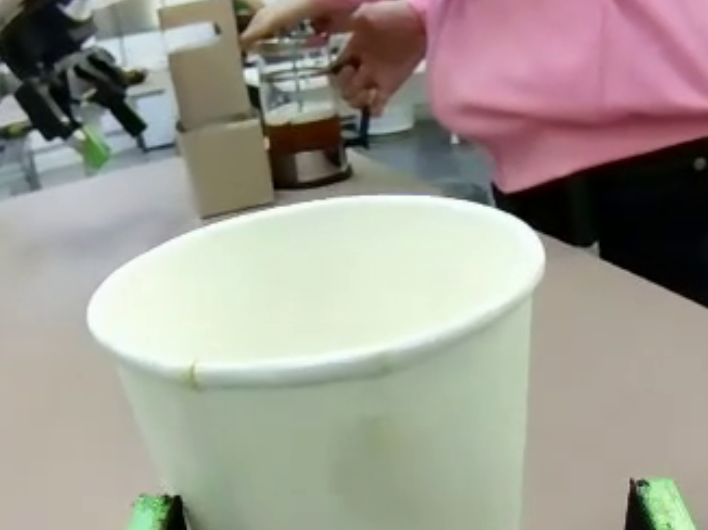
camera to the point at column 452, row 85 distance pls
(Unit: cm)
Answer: 67.5 cm
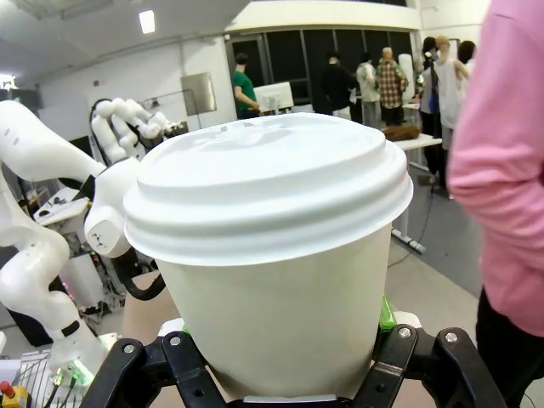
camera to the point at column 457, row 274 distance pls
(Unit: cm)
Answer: 187.4 cm
